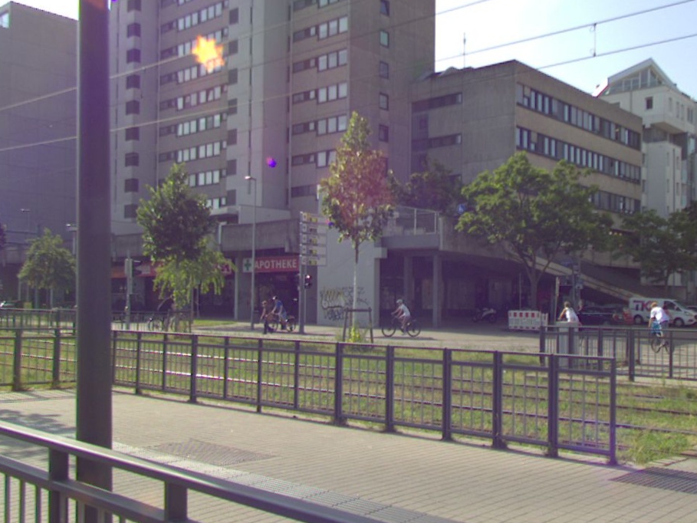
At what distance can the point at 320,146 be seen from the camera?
67024mm

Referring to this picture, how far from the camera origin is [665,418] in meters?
10.0

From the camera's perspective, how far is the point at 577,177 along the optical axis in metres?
43.9

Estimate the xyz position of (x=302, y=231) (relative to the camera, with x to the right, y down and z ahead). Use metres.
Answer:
(-2.93, -1.90, 50.05)

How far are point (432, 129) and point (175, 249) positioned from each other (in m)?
44.3

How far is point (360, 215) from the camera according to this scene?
2153 centimetres

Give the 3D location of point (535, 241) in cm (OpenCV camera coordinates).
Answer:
(1164, -117, 4686)

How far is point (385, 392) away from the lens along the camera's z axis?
13.1 m

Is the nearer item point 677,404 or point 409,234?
point 677,404

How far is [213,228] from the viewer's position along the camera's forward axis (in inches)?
1094

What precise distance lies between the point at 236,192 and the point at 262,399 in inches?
2375

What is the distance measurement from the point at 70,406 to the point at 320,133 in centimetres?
5908

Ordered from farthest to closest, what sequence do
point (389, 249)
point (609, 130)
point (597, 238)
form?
point (609, 130), point (389, 249), point (597, 238)

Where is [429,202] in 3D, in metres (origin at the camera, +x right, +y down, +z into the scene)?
(6.07, -4.19, 56.39)

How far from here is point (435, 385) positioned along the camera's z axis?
26.4 ft

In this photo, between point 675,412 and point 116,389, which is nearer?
point 675,412

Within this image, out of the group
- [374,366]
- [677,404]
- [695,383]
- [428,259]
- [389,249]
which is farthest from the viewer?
[428,259]

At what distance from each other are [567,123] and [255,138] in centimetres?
2849

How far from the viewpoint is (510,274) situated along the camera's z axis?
5402 centimetres

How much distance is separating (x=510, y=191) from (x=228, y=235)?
67.3ft

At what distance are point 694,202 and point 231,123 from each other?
148 ft

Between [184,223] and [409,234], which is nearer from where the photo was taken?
[184,223]

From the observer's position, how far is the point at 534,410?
36.2 ft
